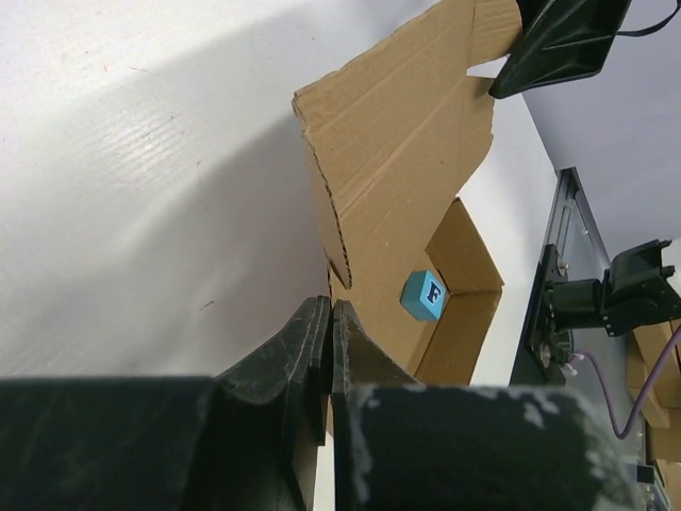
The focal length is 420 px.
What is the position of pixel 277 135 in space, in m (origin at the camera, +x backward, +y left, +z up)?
(-0.263, 0.043, 0.078)

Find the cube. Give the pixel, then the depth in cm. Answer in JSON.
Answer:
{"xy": [425, 295], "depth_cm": 31.7}

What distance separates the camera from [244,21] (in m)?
0.26

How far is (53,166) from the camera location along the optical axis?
6.73 inches

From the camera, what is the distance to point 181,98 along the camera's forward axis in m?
0.22

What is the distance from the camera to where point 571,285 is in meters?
0.53

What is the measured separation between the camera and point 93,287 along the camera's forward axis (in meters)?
0.17

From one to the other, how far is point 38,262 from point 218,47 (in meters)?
0.15

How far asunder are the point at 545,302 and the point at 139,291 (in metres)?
0.49

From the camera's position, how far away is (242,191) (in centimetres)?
23.7

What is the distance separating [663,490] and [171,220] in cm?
96.5

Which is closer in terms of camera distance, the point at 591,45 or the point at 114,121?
the point at 114,121

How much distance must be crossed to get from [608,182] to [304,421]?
2.627 feet

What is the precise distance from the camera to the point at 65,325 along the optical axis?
165 millimetres

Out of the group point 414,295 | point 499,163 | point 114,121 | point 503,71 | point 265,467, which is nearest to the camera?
point 265,467

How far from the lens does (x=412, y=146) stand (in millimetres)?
195

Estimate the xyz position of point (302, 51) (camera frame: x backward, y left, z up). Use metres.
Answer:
(-0.292, 0.030, 0.147)

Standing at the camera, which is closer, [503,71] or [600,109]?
[503,71]
